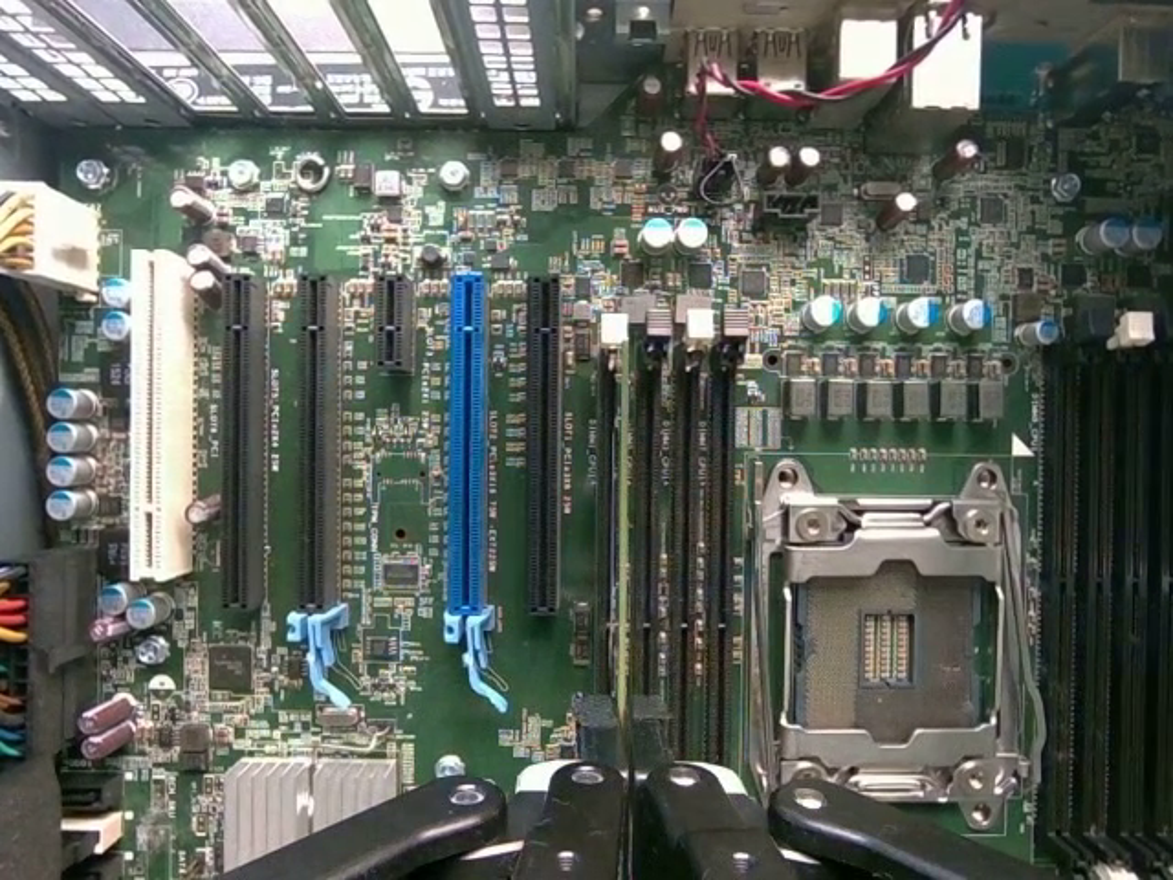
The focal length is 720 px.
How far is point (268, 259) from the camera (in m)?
0.199
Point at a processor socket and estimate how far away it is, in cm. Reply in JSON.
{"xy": [882, 622], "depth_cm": 19.8}
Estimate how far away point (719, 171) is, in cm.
18.5
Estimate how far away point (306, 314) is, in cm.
19.2
